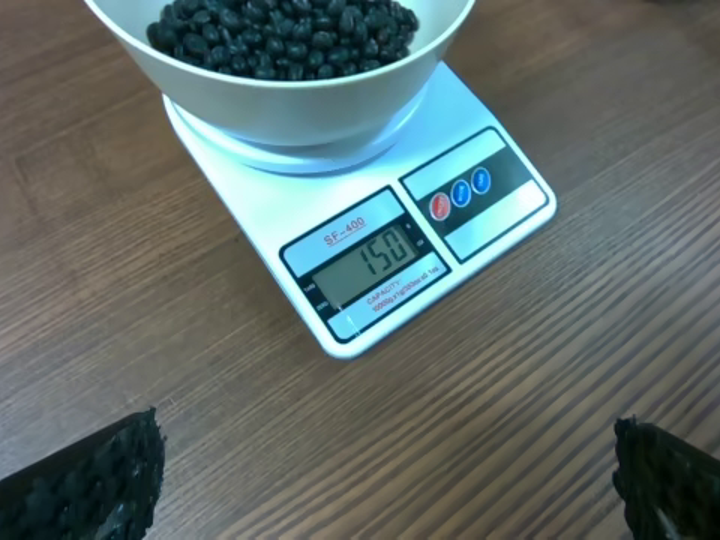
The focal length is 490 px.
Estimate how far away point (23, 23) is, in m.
0.289
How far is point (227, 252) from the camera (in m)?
0.253
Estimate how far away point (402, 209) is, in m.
0.250
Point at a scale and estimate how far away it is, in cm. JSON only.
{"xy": [377, 215], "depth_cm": 24.7}
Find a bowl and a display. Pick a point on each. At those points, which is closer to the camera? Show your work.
Bowl: pixel (276, 113), depth ≈ 18.3 cm
Display: pixel (387, 252), depth ≈ 24.3 cm
Depths: 18.3 < 24.3
Answer: bowl
